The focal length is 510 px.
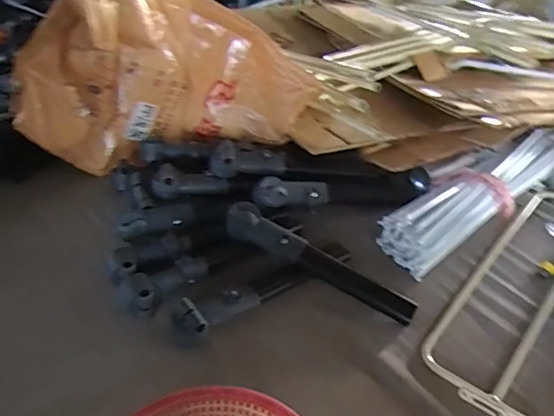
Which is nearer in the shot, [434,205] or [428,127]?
[434,205]

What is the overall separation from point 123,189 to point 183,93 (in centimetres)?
28.7

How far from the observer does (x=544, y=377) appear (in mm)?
869

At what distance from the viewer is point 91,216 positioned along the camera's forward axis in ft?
4.010

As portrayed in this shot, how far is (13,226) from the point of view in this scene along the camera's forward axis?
1.213 m

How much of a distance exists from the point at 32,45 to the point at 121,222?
0.419 m

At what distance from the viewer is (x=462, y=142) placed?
4.318 feet

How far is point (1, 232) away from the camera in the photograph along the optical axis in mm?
1211

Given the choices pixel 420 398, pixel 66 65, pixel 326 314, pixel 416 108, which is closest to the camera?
pixel 420 398

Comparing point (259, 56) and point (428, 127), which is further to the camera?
point (428, 127)

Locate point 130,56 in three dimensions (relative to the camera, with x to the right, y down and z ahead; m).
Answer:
(-0.335, -0.346, 1.141)

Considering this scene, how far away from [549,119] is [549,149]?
8.2cm

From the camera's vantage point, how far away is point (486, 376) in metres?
0.873

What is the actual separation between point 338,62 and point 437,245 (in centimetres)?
62.3

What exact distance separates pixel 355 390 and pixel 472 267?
400 millimetres

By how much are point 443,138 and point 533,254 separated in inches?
14.44

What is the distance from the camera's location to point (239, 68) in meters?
1.246

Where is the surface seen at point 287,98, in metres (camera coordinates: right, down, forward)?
(0.023, -0.251, 1.166)

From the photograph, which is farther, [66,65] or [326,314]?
[66,65]

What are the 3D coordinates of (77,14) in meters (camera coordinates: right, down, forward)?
(-0.420, -0.408, 1.040)

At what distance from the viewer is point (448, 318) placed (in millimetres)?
953

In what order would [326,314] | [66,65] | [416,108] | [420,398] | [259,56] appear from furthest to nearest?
[416,108] > [259,56] > [66,65] > [326,314] > [420,398]

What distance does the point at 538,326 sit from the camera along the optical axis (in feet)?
3.132
